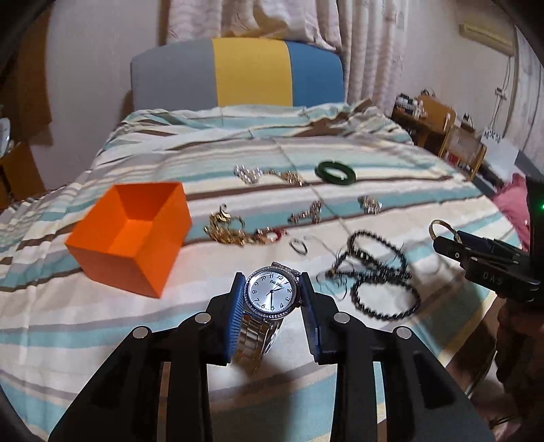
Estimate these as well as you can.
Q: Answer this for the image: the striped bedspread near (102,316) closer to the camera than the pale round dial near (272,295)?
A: no
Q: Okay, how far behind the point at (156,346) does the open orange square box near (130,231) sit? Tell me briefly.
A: About 15.2 centimeters.
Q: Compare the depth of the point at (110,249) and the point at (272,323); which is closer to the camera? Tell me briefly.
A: The point at (272,323), by the look of it.
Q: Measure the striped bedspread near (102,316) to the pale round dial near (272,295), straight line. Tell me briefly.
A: It comes to 16.7 centimeters.
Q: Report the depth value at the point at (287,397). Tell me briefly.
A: Close to 11.1 centimeters.
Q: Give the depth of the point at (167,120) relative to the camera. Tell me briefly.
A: 69.5 centimeters from the camera.
